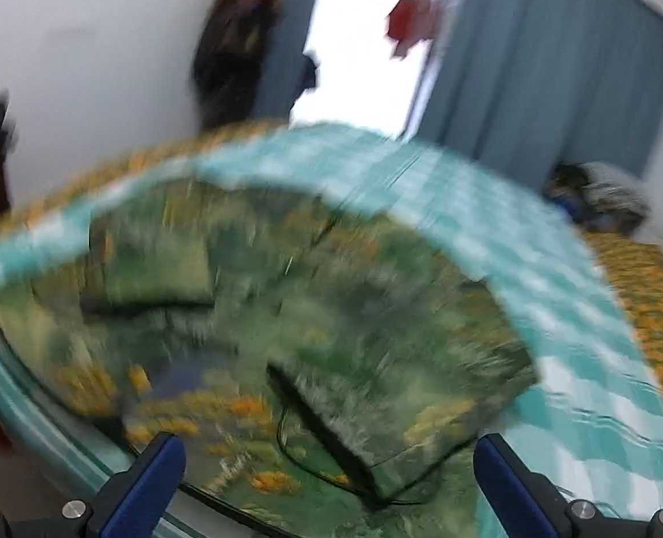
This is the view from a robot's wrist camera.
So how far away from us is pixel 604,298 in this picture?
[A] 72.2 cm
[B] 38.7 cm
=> A
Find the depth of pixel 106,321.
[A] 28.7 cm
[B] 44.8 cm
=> A
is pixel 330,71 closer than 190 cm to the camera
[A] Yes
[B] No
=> B
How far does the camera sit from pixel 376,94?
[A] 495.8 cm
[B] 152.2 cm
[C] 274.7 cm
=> C
